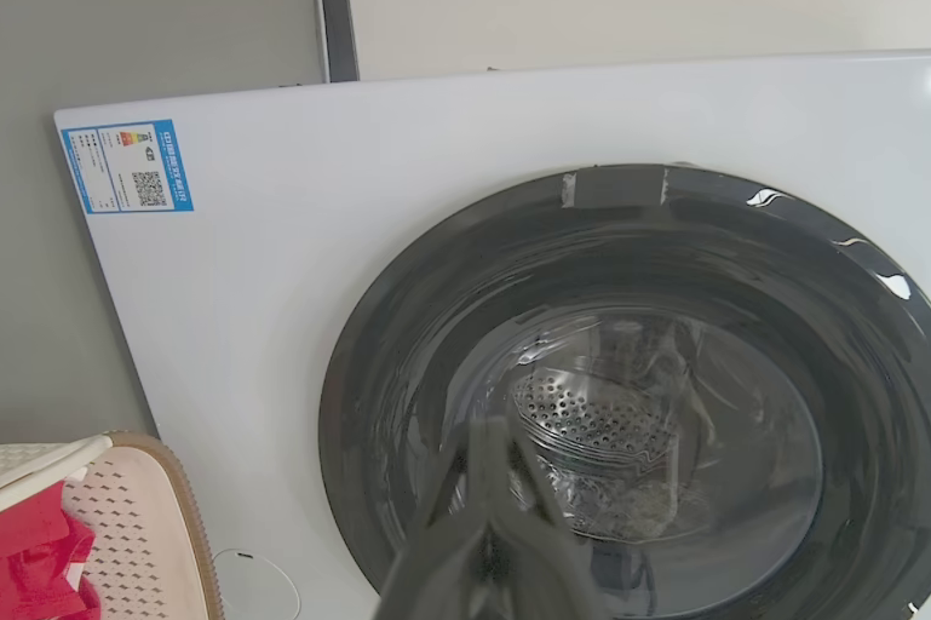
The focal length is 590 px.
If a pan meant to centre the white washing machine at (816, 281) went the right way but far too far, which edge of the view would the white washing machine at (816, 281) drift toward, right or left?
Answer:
left
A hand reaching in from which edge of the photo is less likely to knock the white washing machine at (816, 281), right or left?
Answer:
left
